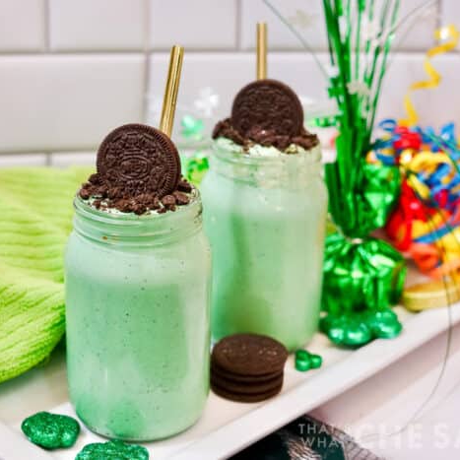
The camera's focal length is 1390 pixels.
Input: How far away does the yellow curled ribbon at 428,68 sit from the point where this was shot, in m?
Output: ~0.997 m
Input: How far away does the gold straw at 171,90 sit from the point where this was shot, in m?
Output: ~0.742 m
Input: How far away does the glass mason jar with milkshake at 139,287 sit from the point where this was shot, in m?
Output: ~0.719 m
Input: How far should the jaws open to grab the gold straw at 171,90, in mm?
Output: ~6 mm
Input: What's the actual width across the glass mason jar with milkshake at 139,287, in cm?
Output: ~7.5 cm
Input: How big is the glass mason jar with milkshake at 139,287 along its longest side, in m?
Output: ~0.206 m
